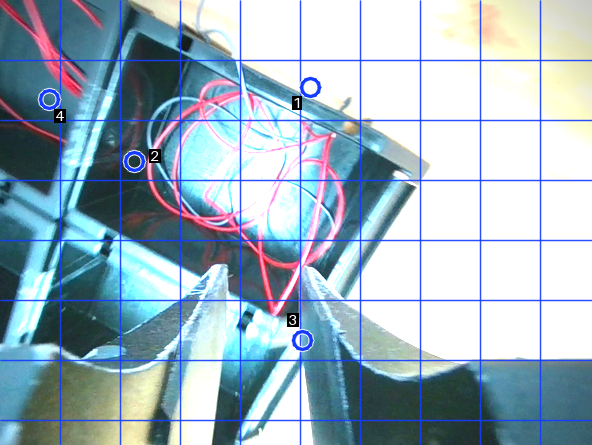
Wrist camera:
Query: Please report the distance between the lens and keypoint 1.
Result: 26.4 centimetres.
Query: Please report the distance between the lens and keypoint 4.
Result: 27.6 centimetres.
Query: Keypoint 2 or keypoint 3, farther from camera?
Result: Keypoint 2.
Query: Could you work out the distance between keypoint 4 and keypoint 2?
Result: 9.0 centimetres.
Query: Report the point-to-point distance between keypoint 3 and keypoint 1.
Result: 18.7 centimetres.
